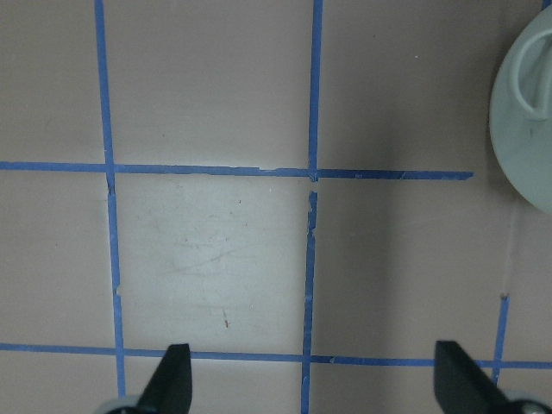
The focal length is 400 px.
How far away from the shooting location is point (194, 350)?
0.508 m

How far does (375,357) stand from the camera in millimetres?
503

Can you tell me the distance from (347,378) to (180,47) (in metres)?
0.446

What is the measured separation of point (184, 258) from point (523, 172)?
37.9 centimetres

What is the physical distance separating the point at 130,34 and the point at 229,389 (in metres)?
0.444

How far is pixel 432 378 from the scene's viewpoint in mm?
507

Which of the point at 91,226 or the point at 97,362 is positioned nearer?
the point at 91,226

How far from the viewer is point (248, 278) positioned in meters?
0.487

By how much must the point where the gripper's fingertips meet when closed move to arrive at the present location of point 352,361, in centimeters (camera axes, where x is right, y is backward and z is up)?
(8.0, -34.4, -13.8)

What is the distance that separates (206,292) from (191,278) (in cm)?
2.6

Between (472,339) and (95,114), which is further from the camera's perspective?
(472,339)

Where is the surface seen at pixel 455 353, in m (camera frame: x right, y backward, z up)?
(0.059, -0.133, -0.049)

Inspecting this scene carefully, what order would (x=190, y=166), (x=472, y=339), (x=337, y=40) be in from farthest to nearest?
(x=472, y=339), (x=190, y=166), (x=337, y=40)

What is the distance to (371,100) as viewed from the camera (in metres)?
0.444

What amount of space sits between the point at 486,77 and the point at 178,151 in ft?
1.158

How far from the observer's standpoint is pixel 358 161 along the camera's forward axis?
45.7 cm

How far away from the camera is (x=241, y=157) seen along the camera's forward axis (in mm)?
460

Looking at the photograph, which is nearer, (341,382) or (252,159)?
(252,159)

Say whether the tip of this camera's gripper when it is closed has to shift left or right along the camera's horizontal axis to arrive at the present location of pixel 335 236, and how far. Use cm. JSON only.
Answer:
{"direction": "right", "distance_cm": 5.4}

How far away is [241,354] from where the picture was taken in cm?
50.6

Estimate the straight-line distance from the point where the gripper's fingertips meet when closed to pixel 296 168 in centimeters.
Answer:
31.7

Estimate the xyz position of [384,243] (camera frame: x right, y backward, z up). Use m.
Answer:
(0.124, -0.475, -0.044)

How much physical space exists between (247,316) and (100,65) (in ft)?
1.108

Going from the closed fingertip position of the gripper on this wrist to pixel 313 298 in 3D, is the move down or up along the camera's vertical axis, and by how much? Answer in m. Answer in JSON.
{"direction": "down", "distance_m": 0.055}

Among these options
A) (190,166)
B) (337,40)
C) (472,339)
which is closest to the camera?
(337,40)

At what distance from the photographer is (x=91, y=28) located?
0.436 metres

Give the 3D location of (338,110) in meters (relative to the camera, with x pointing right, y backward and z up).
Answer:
(0.066, -0.447, 0.107)
